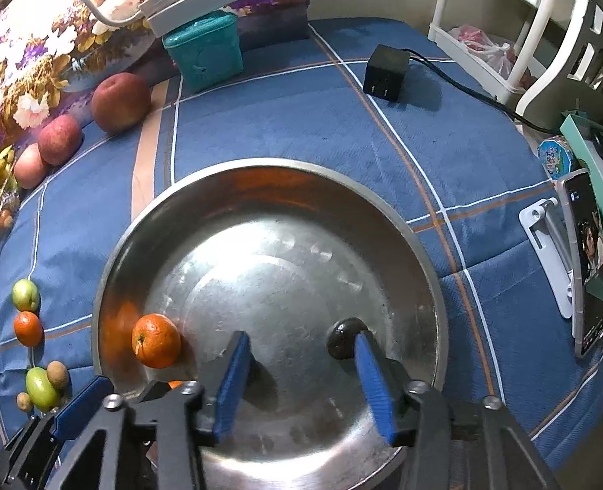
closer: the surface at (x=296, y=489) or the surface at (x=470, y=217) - the surface at (x=296, y=489)
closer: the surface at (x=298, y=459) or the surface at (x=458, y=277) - the surface at (x=298, y=459)
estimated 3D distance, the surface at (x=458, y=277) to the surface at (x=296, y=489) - 181 mm
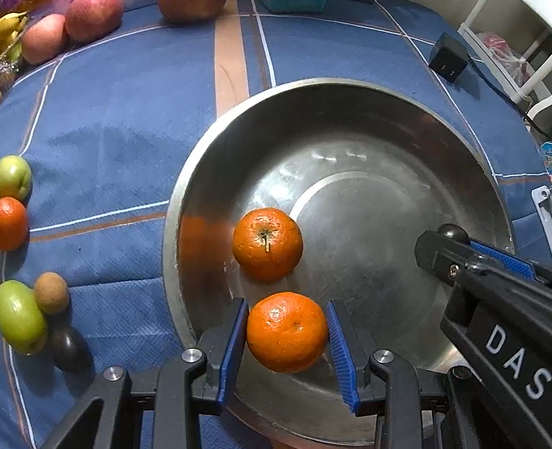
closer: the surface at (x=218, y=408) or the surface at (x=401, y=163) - the surface at (x=218, y=408)
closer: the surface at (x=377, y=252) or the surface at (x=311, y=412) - the surface at (x=311, y=412)
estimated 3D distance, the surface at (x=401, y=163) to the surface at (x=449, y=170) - 42 mm
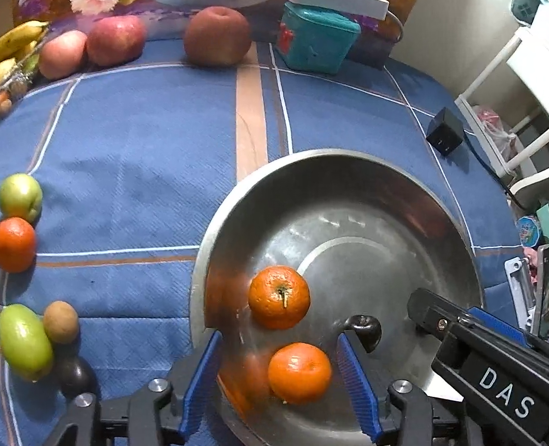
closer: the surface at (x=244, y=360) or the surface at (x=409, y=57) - the surface at (x=244, y=360)
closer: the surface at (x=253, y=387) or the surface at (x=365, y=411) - the surface at (x=365, y=411)
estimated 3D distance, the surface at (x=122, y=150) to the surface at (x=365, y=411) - 226 mm
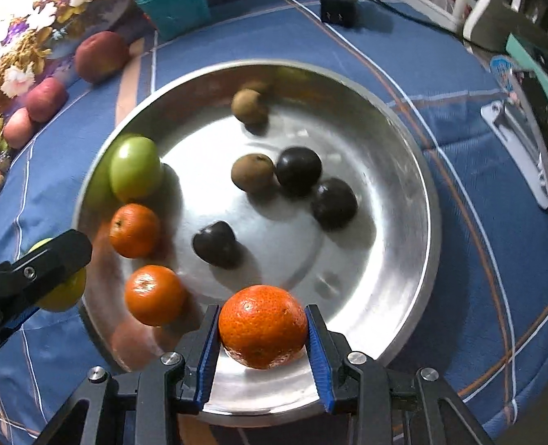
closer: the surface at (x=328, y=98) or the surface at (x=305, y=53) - the surface at (x=328, y=98)
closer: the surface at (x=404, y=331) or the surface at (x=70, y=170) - the surface at (x=404, y=331)
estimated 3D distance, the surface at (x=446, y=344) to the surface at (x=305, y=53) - 257 mm
